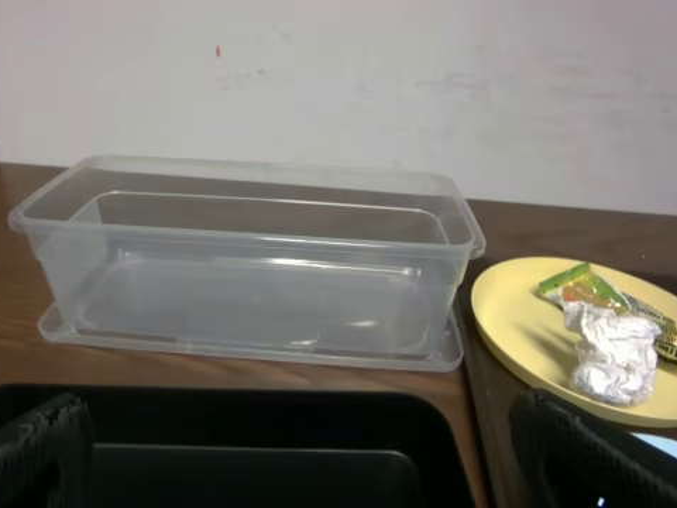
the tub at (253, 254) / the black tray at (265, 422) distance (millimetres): 108
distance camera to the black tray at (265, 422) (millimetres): 264
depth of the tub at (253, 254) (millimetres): 307
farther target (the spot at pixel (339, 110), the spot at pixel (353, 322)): spot at pixel (339, 110)
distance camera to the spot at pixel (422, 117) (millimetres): 567
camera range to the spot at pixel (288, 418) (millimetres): 264
